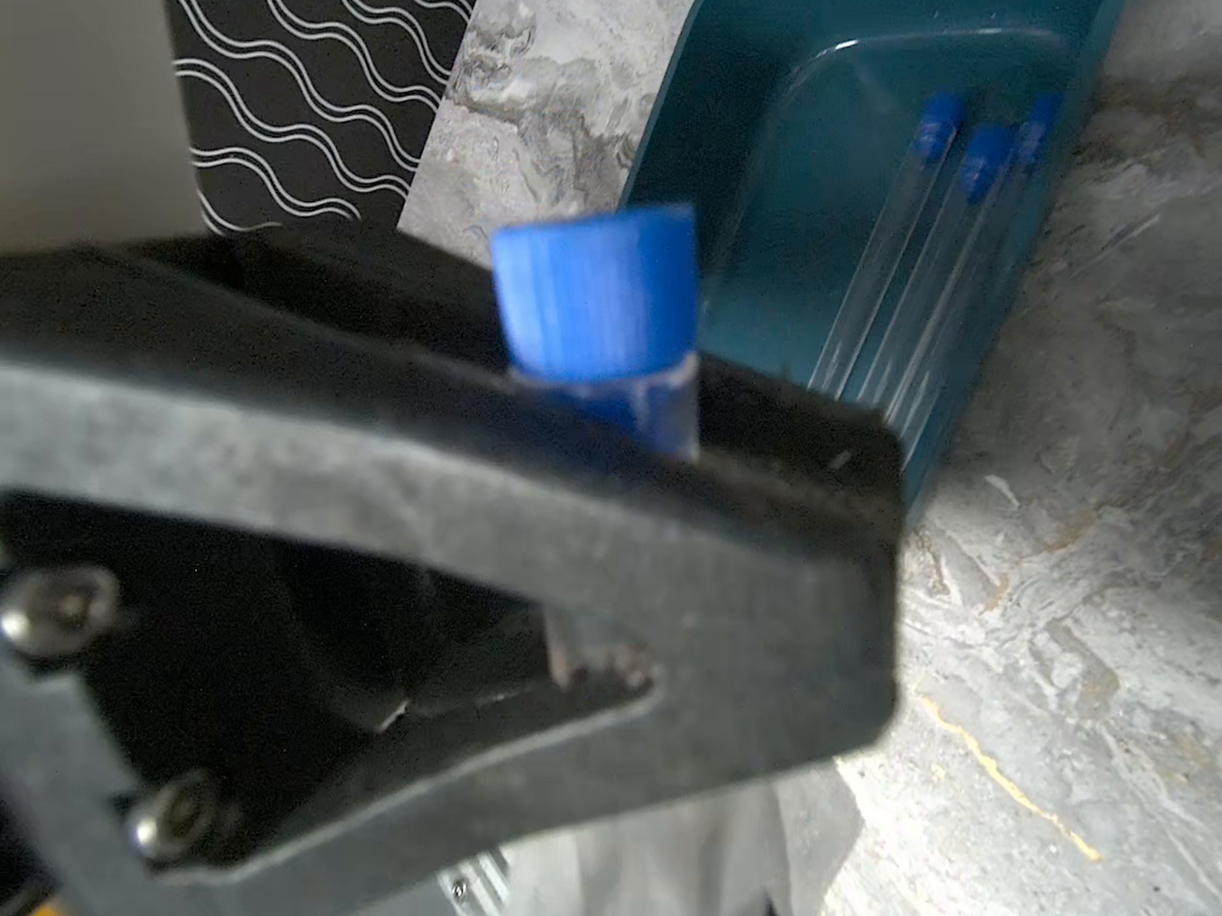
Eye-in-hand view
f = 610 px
**Question:** Looking at this photo, is the blue cap located at (595, 279) or the teal tray farther from where the picture was taken? Use a full sentence.
**Answer:** From the camera's viewpoint, the farther of the blue cap located at (595, 279) and the teal tray is the teal tray.

**Question:** Tell me the actual length of the blue cap located at (595, 279). Use a full sentence.
**Answer:** Lengthwise, the blue cap located at (595, 279) comes in at around 0.7 in.

**Question:** How far is the blue cap located at (595, 279) away from the teal tray located at (823, 35)? Use a full sentence.
**Answer:** The direct distance between the blue cap located at (595, 279) and the teal tray located at (823, 35) works out to 11.8 in.

